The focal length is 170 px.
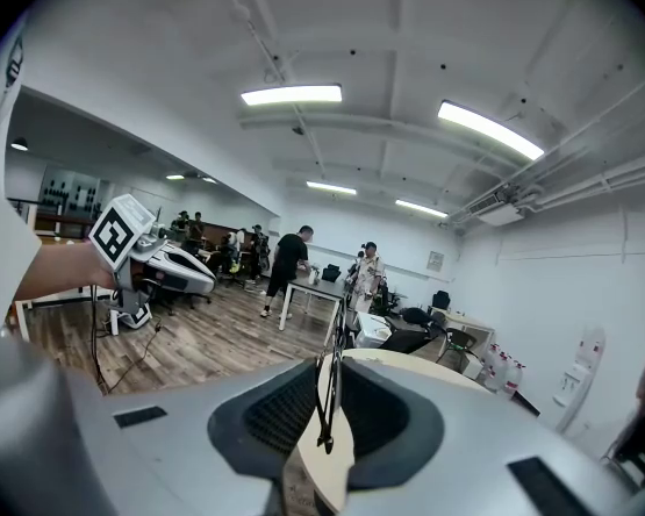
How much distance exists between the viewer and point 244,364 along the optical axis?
142.5 centimetres

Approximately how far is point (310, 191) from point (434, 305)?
16.160 feet

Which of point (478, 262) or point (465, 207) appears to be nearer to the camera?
point (465, 207)

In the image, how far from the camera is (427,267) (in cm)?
449.6

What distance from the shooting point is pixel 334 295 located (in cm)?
217.2

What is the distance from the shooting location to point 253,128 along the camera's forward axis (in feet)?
9.492

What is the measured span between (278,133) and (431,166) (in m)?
3.047

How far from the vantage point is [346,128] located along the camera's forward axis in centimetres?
247.6

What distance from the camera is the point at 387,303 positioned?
396.2 cm

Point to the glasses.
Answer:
[328,378]

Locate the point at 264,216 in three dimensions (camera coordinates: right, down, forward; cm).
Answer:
(-177.5, -127.0, 521.7)

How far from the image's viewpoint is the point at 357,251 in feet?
16.111

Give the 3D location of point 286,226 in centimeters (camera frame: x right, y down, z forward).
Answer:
(-111.1, -98.8, 534.9)

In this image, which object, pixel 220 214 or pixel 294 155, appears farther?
pixel 220 214

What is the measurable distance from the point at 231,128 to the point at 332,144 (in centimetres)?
197.1

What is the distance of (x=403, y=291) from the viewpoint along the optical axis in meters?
4.634

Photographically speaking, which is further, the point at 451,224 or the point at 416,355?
the point at 451,224

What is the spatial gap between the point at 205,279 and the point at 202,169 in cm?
337.0
